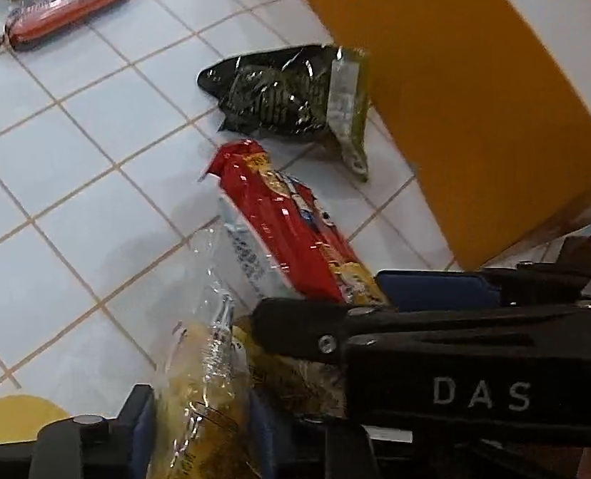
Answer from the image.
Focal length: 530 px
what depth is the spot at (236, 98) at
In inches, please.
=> Estimated at 10.3 inches.
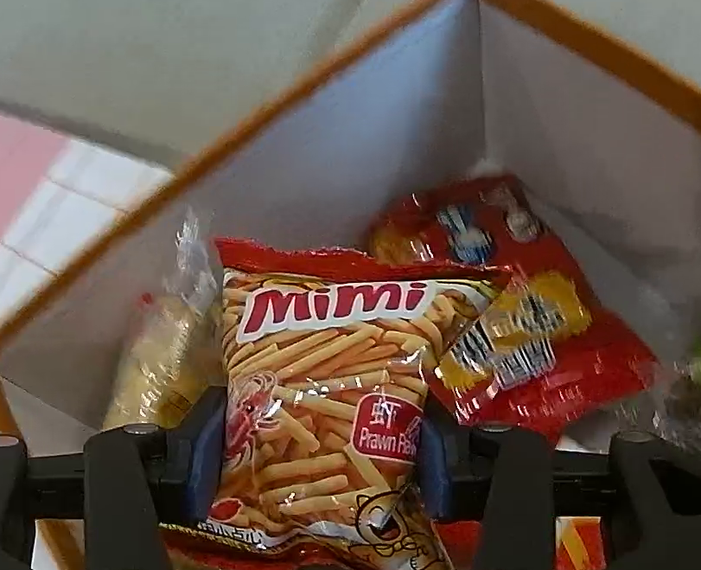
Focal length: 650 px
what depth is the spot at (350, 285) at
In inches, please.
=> Estimated at 5.8 inches.
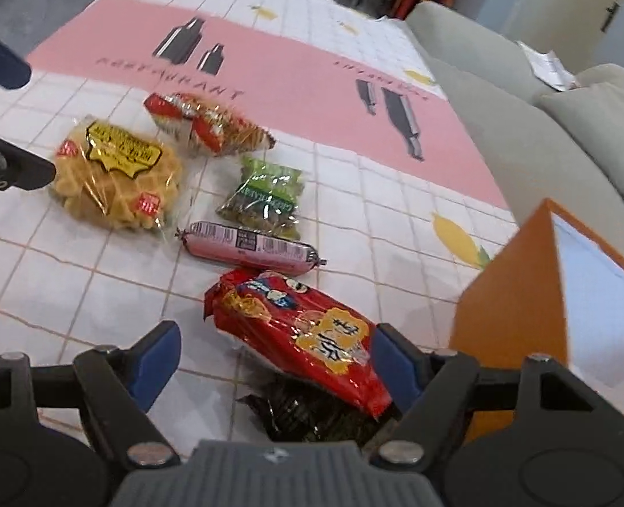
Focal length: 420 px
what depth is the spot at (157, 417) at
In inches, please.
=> Estimated at 7.7 inches.
